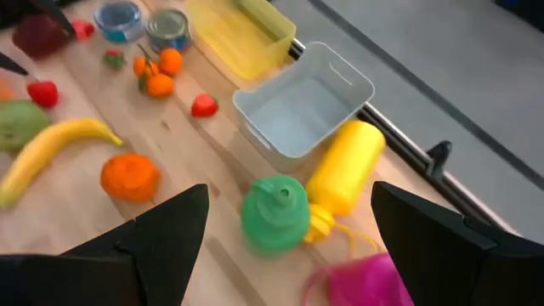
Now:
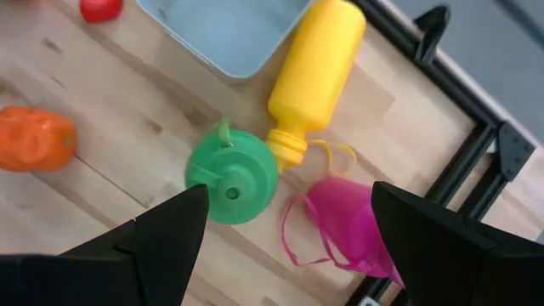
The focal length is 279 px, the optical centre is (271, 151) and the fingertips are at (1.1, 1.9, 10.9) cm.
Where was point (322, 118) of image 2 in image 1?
[349, 201]
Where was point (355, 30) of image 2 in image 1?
[376, 144]
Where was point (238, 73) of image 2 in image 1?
[290, 154]
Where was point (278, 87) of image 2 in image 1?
[316, 174]
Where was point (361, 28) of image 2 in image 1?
[380, 144]
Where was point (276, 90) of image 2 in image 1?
[314, 175]
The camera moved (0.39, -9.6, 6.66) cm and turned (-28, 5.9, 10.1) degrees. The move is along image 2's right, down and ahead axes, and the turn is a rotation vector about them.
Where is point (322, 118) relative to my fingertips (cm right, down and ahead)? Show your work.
Match in image 1: (349, 201)
Lens distortion: small
Corrected for the turn = (349, 201) rotated by (28, -5.9, -10.1) degrees = (316, 50)
Shift in y = 50 - 118 = -68 px
Pixels from centre = 50 - 151 = -101 px
Depth = (focal length * move down - pixels from centre * move ahead) / shift = (279 * (-9.6) - (-101) * 6.66) / (-68) = (-2678.4 - (-672.66)) / (-68) = -2005.74 / (-68) = 29.5 cm
Right of the camera = (x - centre x) * depth / focal length = (322 - 271) * 29.5 / 279 = 5.4 cm
Down from the camera = (y - centre y) * depth / focal length = (118 - 151) * 29.5 / 279 = -3.5 cm
Offset = (right, down, depth) - fingertips = (5.4, -3.5, 29.5) - (1.1, 1.9, 10.9) = (4.3, -5.4, 18.6) cm
Would closing now pinch that exact spot? no
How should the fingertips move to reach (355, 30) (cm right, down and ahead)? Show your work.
Match in image 1: (376, 144)
Lens distortion: small
Corrected for the turn = (376, 144) rotated by (28, -5.9, -10.1) degrees = (342, -22)
Shift in y = -22 - 30 = -52 px
Pixels from centre = -22 - 151 = -173 px
Depth = (focal length * move down - pixels from centre * move ahead) / shift = (279 * (-9.6) - (-173) * 6.66) / (-52) = (-2678.4 - (-1152.18)) / (-52) = -1526.22 / (-52) = 29.4 cm
Right of the camera: about 9.0 cm
Down from the camera: about -12.9 cm
Offset = (right, down, depth) - fingertips = (9.0, -12.9, 29.4) - (1.1, 1.9, 10.9) = (7.9, -14.8, 18.5) cm
Would closing now pinch that exact spot? no
